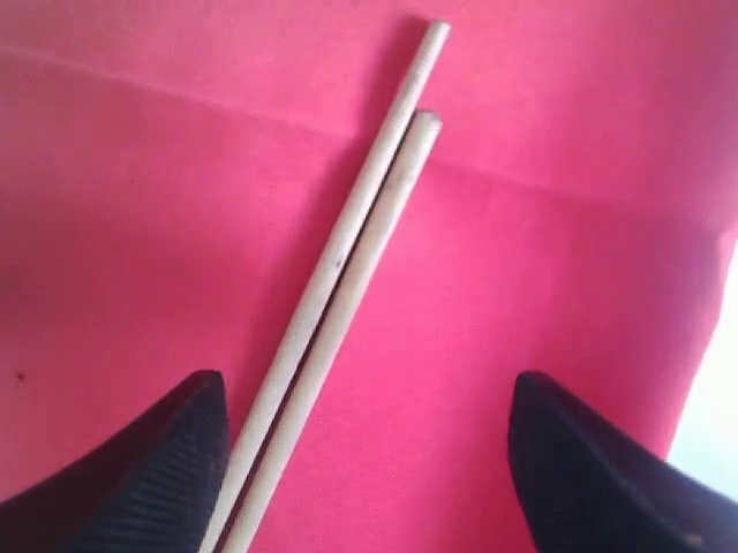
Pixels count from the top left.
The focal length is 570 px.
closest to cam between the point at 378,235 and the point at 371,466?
the point at 378,235

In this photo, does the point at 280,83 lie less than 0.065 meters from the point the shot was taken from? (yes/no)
no

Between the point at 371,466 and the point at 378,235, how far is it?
0.071 meters

